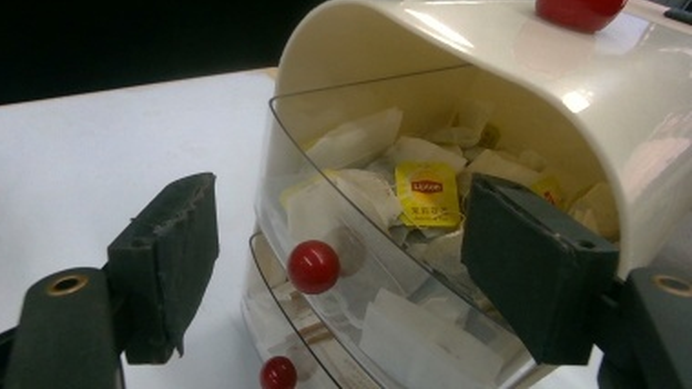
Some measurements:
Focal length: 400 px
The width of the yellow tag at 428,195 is 2.7 cm.
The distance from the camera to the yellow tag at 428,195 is 17.1 cm.
